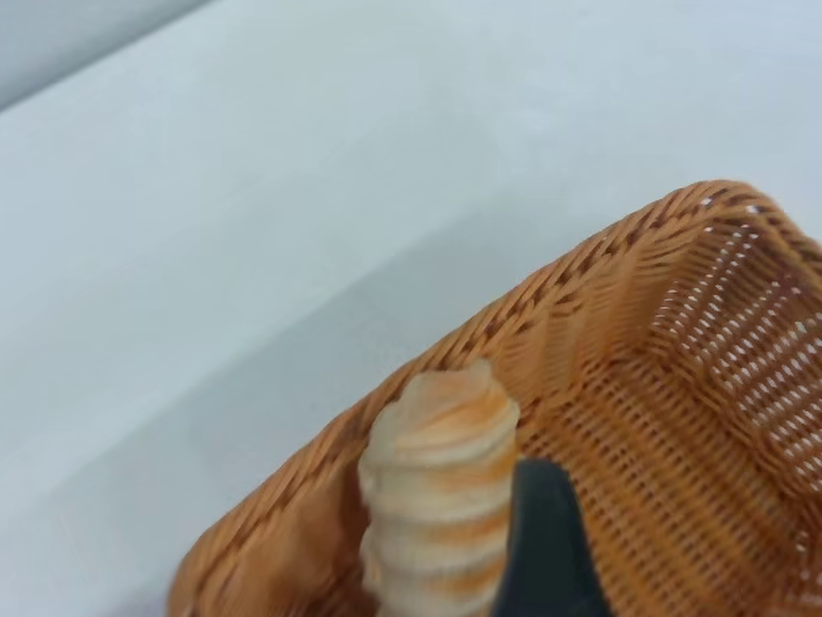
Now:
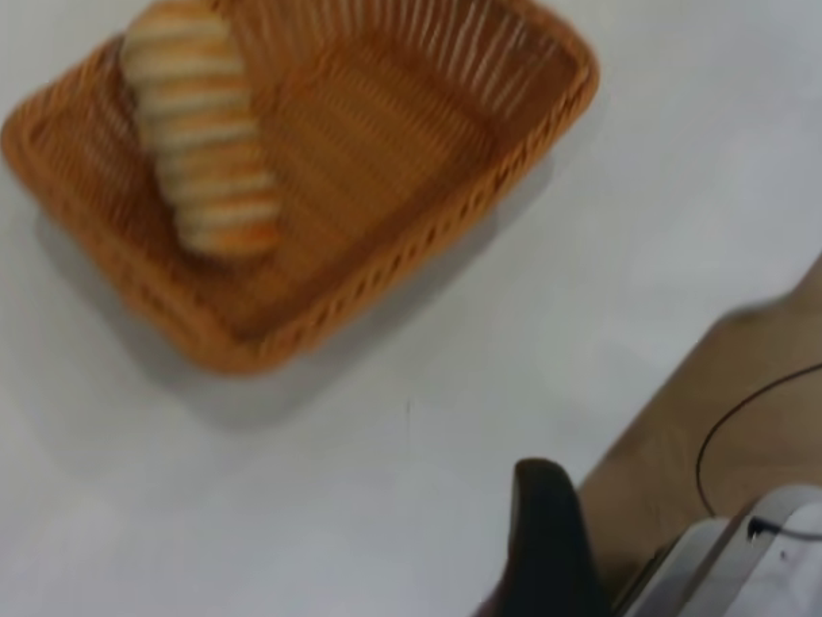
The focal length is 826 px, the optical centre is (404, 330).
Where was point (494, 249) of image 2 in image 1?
out of view
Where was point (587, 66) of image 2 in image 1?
out of view
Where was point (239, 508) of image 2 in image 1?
out of view
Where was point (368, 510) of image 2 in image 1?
out of view
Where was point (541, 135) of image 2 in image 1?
out of view
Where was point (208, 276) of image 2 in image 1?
out of view
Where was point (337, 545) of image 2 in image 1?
out of view
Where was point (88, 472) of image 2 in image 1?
out of view
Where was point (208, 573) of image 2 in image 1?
out of view
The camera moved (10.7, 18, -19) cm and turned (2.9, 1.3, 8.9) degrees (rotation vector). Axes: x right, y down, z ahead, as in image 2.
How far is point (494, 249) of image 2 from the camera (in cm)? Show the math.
Same point in image 1: out of view, so can't triangulate
Estimated depth ≈ 46.8 cm
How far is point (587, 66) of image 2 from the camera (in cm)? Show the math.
Same point in image 1: out of view, so can't triangulate
Estimated depth ≈ 45.7 cm
